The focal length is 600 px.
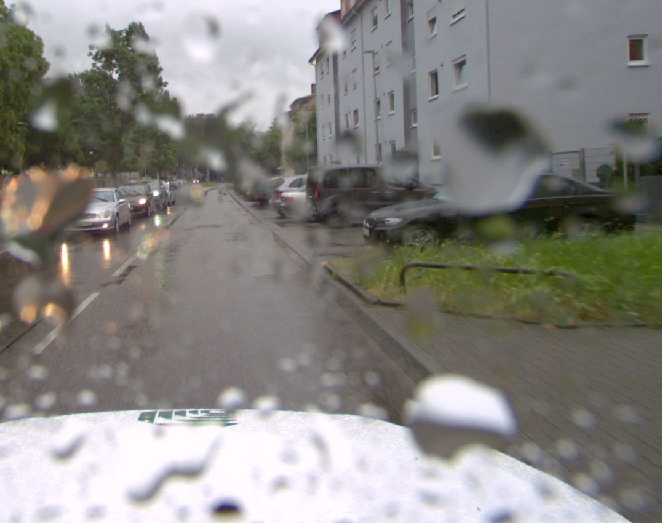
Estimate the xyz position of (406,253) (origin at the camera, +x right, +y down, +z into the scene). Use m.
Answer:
(0.97, -0.14, 9.11)

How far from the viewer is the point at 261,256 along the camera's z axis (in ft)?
36.2

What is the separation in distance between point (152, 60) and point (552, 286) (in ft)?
111

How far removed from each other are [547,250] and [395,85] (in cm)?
2754

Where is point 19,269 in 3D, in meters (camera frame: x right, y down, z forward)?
(-8.95, 0.36, 15.82)

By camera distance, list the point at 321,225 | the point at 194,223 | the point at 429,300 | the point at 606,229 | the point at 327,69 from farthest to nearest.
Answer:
the point at 327,69 > the point at 194,223 > the point at 321,225 > the point at 606,229 > the point at 429,300

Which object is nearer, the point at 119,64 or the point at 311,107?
the point at 119,64

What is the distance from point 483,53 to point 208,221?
39.5 ft

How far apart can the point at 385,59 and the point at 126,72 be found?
16093 mm

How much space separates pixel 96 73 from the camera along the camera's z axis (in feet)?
109

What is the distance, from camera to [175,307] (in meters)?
6.90

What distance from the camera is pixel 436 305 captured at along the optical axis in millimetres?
6963

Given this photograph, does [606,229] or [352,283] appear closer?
[352,283]

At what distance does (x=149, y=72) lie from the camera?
3586cm

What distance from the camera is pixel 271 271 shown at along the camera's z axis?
933 cm

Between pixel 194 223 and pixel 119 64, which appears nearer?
pixel 194 223

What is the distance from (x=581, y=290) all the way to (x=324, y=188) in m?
10.8

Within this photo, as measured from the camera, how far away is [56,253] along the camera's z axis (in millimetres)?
15706

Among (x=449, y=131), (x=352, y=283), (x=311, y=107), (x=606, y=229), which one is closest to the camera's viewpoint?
(x=352, y=283)

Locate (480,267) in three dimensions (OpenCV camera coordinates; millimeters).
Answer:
(1648, 33, 7793)

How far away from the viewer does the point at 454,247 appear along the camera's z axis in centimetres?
903

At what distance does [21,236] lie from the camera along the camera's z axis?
15886 millimetres

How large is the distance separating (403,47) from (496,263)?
89.4ft
